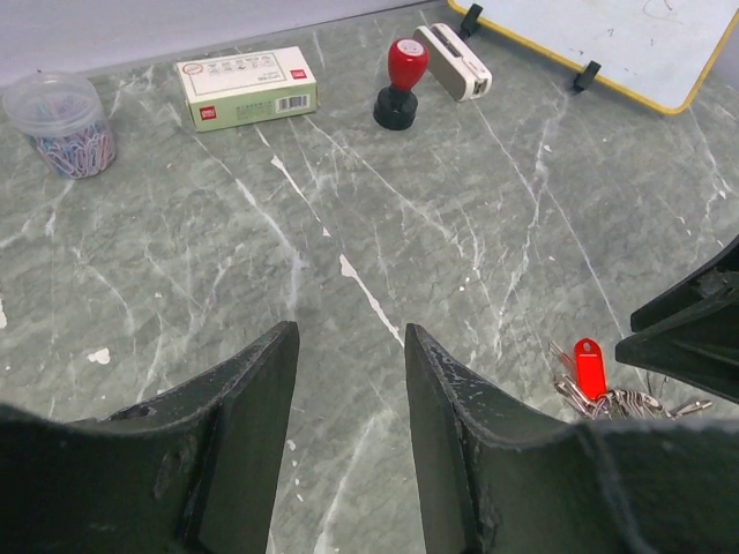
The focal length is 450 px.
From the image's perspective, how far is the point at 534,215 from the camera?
0.412 m

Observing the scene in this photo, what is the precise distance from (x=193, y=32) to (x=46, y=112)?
0.685ft

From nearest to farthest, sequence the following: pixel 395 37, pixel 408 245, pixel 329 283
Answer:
1. pixel 329 283
2. pixel 408 245
3. pixel 395 37

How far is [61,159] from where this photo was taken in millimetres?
334

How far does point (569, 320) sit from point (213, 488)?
1.113 ft

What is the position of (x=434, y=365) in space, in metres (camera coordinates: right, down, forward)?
(0.017, 0.022, 0.115)

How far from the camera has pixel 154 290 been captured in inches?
12.47

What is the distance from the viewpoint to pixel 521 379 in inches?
12.88

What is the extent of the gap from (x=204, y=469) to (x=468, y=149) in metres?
0.418

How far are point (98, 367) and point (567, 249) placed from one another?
1.227 ft

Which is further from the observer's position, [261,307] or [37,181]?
[37,181]

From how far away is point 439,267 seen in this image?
36.6 cm

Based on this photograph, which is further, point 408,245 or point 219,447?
point 408,245

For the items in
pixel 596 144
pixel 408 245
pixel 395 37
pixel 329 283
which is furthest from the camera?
pixel 395 37

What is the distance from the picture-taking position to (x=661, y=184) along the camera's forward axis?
18.27 inches

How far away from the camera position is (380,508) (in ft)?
0.885

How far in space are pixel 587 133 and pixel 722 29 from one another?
188mm

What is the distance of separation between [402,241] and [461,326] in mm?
84

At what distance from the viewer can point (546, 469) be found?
45 millimetres

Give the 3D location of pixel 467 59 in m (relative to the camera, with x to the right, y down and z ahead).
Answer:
(0.104, -0.232, 0.473)

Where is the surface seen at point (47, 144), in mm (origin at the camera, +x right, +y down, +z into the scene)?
(-231, -98, 323)

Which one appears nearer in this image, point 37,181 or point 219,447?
point 219,447

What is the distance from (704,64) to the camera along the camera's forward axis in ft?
1.613
